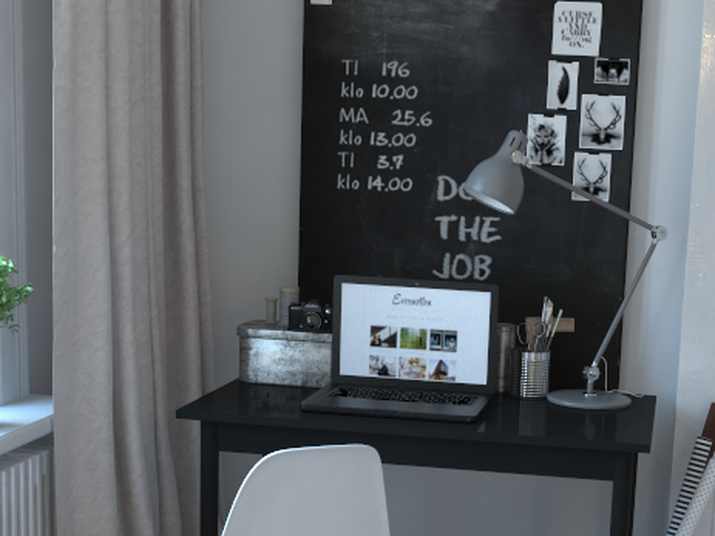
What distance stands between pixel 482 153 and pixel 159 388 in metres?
1.10

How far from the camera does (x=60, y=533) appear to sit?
3.39 metres

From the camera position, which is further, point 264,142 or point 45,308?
point 264,142

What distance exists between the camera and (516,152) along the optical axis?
344 cm

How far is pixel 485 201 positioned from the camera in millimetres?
3548

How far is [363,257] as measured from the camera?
4.00 metres

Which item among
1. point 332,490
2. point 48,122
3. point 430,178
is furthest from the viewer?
point 430,178

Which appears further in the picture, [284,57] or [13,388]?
[284,57]

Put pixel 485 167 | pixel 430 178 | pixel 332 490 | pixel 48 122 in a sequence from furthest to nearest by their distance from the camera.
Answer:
pixel 430 178 → pixel 48 122 → pixel 485 167 → pixel 332 490

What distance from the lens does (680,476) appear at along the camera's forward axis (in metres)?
3.73

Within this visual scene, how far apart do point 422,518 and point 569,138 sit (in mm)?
1214

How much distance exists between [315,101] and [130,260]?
820mm

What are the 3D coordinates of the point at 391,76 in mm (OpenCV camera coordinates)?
(100, -537, 3942)

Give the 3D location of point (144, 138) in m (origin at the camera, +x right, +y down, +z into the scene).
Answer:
(-0.53, -0.32, 3.61)

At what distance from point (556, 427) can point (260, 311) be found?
1.17 meters

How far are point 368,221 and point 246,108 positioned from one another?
0.49m

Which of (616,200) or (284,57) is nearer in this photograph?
(616,200)

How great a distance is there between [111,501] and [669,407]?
62.2 inches

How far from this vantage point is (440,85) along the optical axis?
154 inches

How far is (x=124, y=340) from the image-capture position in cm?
348

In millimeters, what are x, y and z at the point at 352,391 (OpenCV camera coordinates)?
(-12, 324, 3606)

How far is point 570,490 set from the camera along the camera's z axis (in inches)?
157

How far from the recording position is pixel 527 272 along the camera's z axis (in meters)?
3.90
